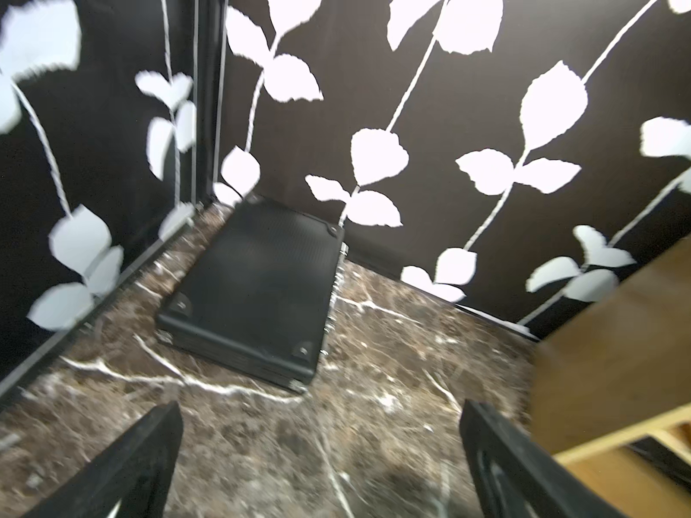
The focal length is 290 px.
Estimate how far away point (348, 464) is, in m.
0.344
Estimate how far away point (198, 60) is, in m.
0.459
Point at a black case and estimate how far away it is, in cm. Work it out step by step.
Position in the image: (244, 314)
Endpoints: (194, 263), (327, 313)
Size in the image = √((327 − 194)² + (313 − 263)²) = 142 px
Actual size ≈ 19.5 cm
Depth = focal length × actual size ÷ size in the image = 290 × 19.5 ÷ 142 = 39.8 cm
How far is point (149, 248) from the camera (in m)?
0.523
